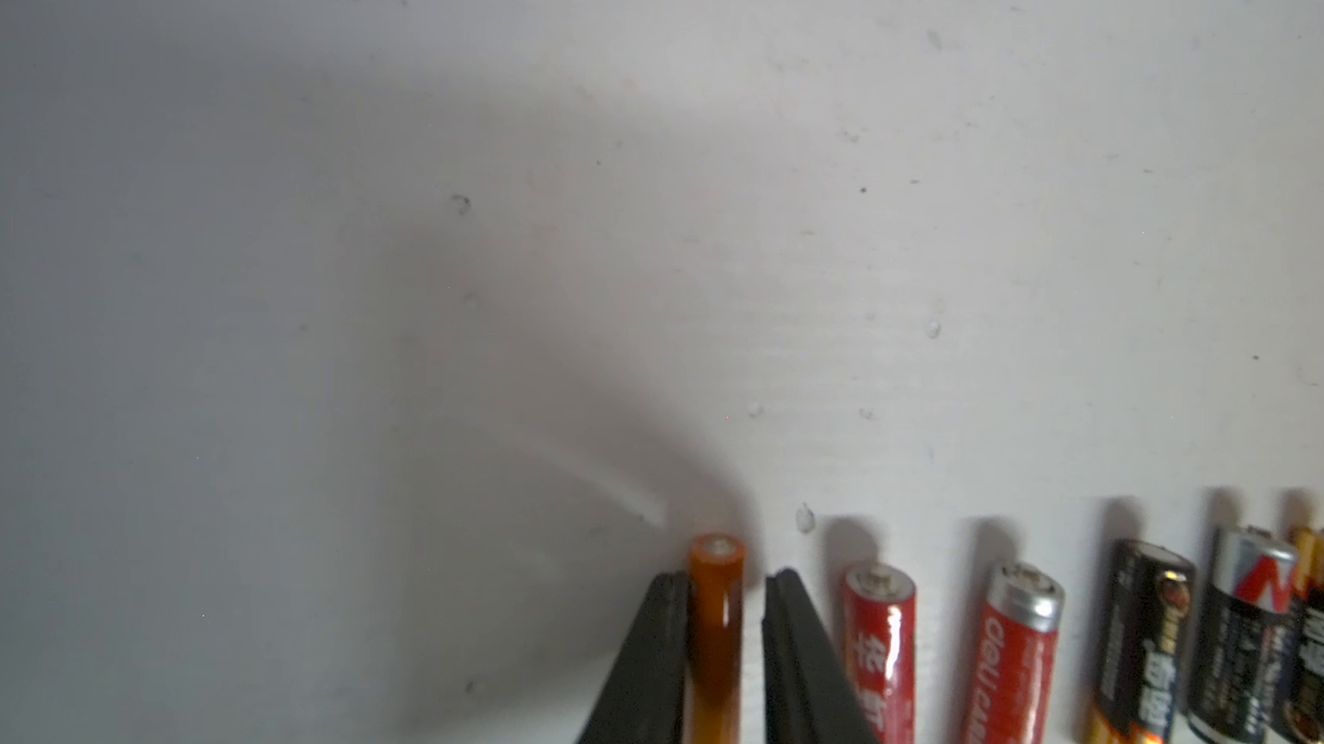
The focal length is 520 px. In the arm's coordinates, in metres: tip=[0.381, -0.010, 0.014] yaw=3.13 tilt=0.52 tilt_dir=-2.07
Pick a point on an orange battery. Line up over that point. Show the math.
Orange battery: pixel (715, 645)
Spot straight below the gripper: (730, 592)
Gap right in the picture ≈ -0.005 m
Gap up in the picture ≈ -0.005 m
Picture right, in the arm's axes = (cos(yaw), sin(yaw)) = (cos(3.13), sin(3.13)) = (-1.000, 0.012)
Picture up, in the arm's axes = (-sin(yaw), cos(yaw)) = (-0.012, -1.000)
Move = gap right × picture right + gap up × picture up = -0.005 × (-1.000, 0.012) + (-0.005) × (-0.012, -1.000) = (0.005, 0.005) m
Target = tip + move = (0.381, -0.010) + (0.005, 0.005) = (0.386, -0.005) m
Distance to move = √(0.005² + 0.005²) = 0.007 m
Already lined up (within 0.02 m)? 0.007 < 0.02, so yes
